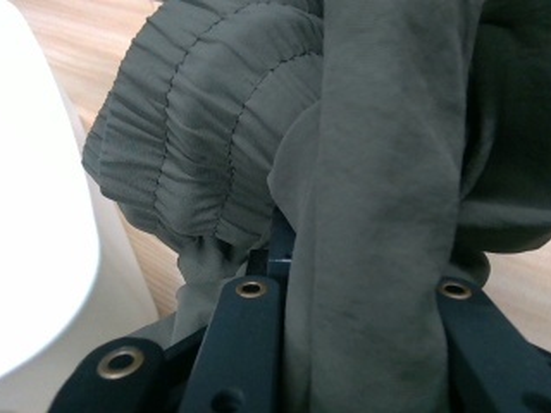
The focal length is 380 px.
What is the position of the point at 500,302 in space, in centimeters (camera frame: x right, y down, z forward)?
(13.5, 5.8, 21.6)

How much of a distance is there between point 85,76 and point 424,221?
394 mm

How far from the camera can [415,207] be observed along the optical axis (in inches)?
2.45

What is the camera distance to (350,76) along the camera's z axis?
0.064m

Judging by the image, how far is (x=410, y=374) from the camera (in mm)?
59

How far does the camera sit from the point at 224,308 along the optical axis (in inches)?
2.76

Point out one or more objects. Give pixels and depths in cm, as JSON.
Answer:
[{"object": "fabric", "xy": [381, 172], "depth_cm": 6.1}]

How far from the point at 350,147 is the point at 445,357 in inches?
1.53

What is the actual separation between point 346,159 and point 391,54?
1.9cm

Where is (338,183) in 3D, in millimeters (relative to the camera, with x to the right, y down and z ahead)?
(11, -4, 63)

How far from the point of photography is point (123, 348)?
6.5 cm

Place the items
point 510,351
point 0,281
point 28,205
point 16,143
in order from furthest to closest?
point 16,143
point 28,205
point 0,281
point 510,351

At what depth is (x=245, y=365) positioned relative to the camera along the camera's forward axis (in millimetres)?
56

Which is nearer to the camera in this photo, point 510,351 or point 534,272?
point 510,351

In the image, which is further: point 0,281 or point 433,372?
point 0,281

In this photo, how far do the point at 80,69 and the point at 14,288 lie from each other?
22.6cm

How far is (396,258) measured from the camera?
0.062 metres

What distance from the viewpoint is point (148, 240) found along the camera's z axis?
263mm
